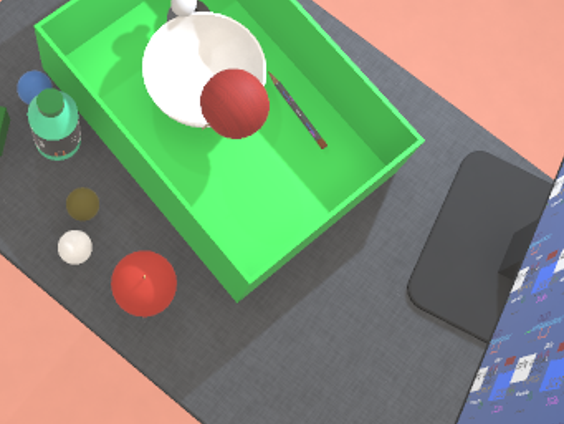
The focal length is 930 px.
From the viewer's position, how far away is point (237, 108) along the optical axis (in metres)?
1.027

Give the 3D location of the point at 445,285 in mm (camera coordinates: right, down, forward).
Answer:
(193, 86, 1144)

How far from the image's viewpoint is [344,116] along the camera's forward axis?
1180 mm

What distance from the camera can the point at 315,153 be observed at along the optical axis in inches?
46.03

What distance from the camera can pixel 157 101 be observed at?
111.2 centimetres

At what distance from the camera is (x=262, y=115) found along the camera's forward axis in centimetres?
104.6

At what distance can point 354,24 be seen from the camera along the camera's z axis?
2.224 metres

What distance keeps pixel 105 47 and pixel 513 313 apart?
1.905 ft

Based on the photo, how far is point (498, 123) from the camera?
2213 millimetres

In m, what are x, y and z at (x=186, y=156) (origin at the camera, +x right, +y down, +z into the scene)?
(-0.118, -0.068, 1.142)

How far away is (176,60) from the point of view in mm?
1163
